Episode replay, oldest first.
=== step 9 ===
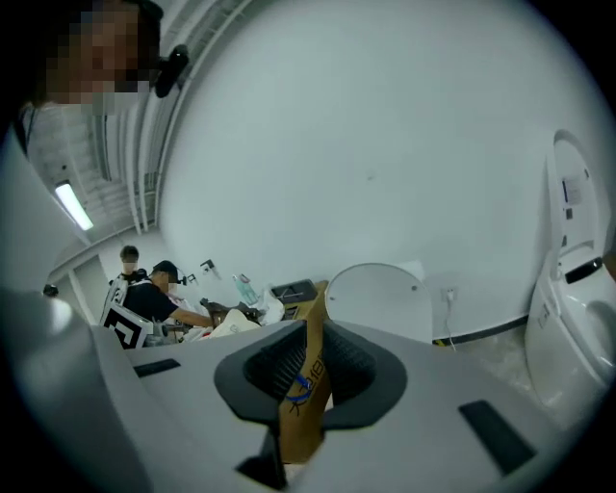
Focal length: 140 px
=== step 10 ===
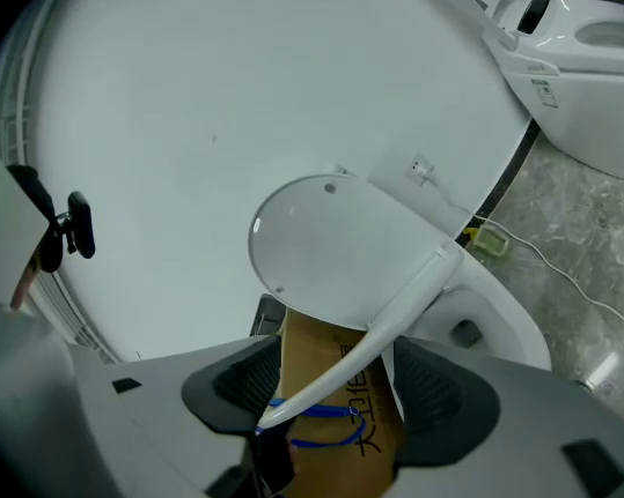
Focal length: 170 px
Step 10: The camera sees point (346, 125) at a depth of 43 cm.
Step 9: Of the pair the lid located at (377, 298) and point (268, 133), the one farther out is point (268, 133).
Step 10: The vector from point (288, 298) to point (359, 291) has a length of 19 cm.
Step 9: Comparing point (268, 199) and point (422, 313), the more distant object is point (268, 199).
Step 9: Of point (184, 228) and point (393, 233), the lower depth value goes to point (393, 233).
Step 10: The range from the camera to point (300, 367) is 43 cm.
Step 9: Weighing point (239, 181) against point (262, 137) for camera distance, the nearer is point (262, 137).
